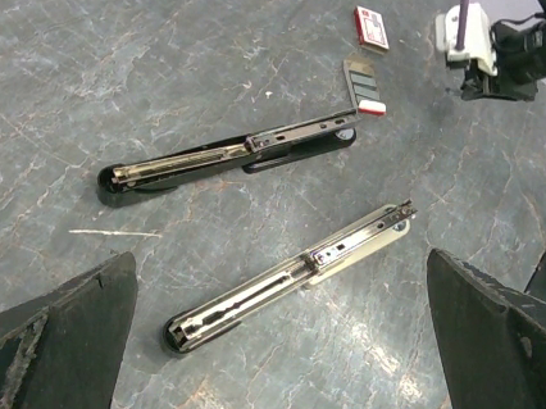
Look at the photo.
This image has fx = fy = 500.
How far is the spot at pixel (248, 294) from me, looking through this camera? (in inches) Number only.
15.4
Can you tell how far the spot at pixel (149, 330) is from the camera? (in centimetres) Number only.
37.2
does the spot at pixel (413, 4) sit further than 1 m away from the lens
No.
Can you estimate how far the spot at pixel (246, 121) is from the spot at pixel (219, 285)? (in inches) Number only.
7.0
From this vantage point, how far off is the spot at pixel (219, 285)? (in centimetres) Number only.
41.1
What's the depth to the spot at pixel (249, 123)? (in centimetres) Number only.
50.6
